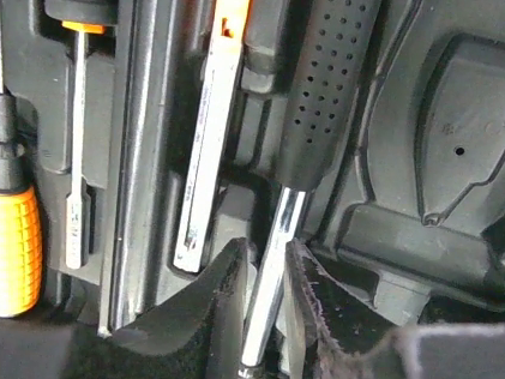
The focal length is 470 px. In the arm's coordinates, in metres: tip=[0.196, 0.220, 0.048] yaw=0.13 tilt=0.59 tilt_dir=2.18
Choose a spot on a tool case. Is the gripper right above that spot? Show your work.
Tool case: pixel (491, 139)
Going straight down, the gripper lands at: (282, 222)
Error right in the image ~ 0.064 m
Error up in the image ~ 0.034 m
Image right, in the arm's axes = (cos(yaw), sin(yaw)) = (cos(0.13), sin(0.13)) = (0.992, 0.130)
Image up, in the arm's axes = (-sin(yaw), cos(yaw)) = (-0.130, 0.992)
Move = error right * image right + error up * image up = 0.064 * (0.992, 0.130) + 0.034 * (-0.130, 0.992) = (0.059, 0.042) m
Target = tip + move = (0.196, 0.220) + (0.059, 0.042) = (0.255, 0.262) m
Length of the move = sqrt(0.059**2 + 0.042**2) = 0.072 m
Lined up (within 0.02 m)? 0.072 >= 0.02, so no
